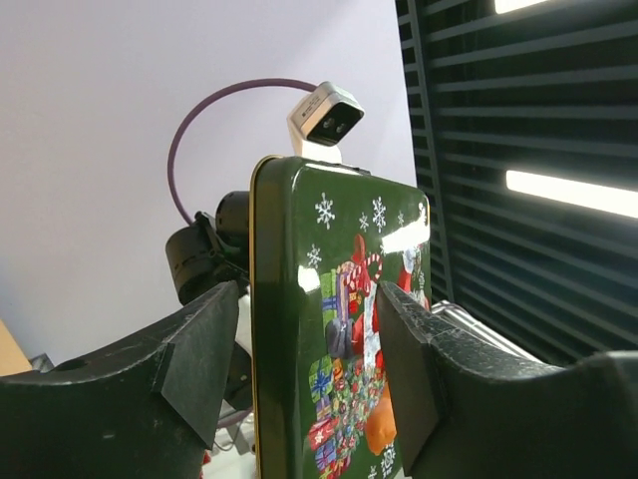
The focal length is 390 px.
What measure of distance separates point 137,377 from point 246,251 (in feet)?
1.058

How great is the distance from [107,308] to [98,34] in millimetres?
519

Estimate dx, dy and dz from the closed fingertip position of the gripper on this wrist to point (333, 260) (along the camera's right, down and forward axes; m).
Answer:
(0.011, -0.010, 0.008)

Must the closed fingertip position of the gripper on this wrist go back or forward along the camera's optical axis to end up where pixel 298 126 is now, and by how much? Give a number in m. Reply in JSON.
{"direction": "forward", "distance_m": 0.158}

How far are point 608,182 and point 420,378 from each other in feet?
8.324

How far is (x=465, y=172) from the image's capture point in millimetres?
2985

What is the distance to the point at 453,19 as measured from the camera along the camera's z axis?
259.1 cm

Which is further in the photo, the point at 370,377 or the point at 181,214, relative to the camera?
the point at 181,214

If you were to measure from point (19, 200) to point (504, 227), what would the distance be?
2.791 metres

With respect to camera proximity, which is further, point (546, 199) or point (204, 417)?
point (546, 199)

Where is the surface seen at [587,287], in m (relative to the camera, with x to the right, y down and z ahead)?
(1.623, 0.261, 2.356)

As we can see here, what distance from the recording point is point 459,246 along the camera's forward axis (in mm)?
3230

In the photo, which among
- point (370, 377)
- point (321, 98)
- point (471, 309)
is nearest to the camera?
point (370, 377)

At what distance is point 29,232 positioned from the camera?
2.326 feet

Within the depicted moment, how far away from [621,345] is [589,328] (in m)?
0.184

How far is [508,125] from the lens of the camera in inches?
99.34

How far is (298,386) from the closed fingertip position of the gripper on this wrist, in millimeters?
36

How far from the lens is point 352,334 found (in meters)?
0.169

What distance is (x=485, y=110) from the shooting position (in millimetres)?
2612

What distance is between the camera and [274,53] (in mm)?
796

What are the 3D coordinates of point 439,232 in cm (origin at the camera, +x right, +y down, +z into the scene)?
(100.5, -11.2, 333.9)

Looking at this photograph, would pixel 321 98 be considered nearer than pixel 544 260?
Yes

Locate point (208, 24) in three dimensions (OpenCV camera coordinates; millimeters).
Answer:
(-214, -418, 733)

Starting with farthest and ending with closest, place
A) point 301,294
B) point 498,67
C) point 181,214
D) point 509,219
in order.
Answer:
point 509,219
point 498,67
point 181,214
point 301,294

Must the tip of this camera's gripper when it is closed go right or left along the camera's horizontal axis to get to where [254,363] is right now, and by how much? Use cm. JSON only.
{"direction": "left", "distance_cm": 1.9}

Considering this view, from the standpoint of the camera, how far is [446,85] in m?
2.826

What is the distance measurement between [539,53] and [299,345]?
2618 mm
